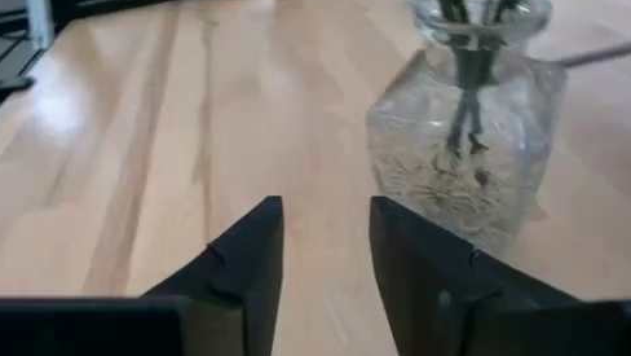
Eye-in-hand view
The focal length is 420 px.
Operator: What is the forward (approach-axis) distance from the jaw tips to the vase @ <460, 118> (cm)?
Robot: Approximately 5 cm.
Operator: Horizontal and vertical move so the jaws point at the vase @ <460, 118> (cm)?
Robot: Right: 6 cm, up: 1 cm.
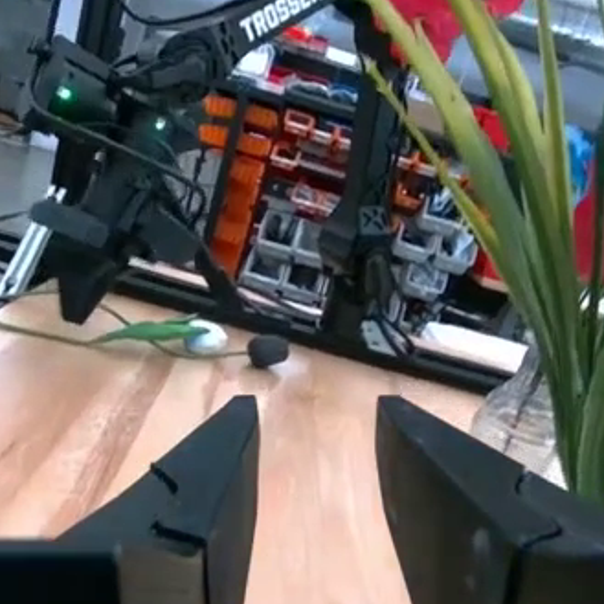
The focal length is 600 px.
Operator: What is the forward (approach-axis) distance from the jaw tips to the vase @ <513, 425> (cm)?
Robot: Approximately 34 cm.
Operator: Horizontal and vertical move so the jaws point at the vase @ <513, 425> (cm)?
Robot: Right: 20 cm, down: 20 cm.
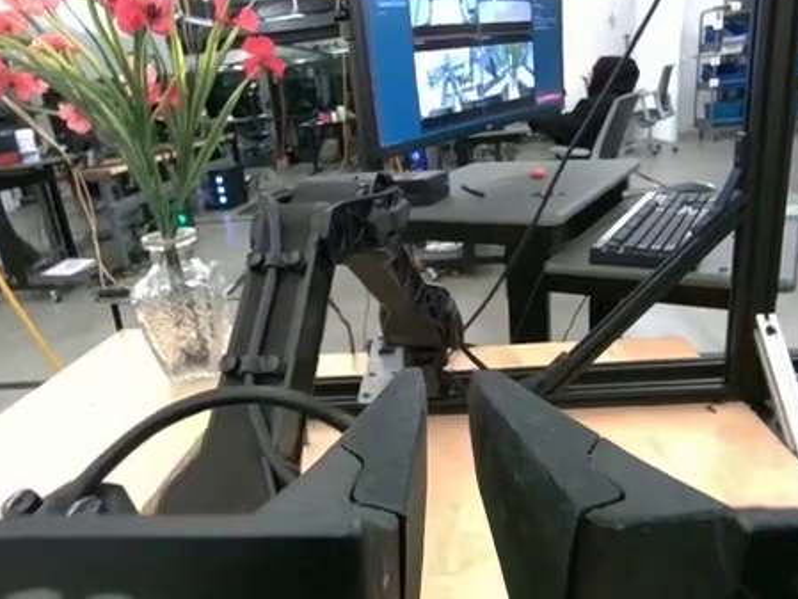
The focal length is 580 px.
Operator: What is the forward (approach-axis) distance from the jaw tips to the vase @ <180, 288> (cm)?
Robot: Approximately 35 cm.
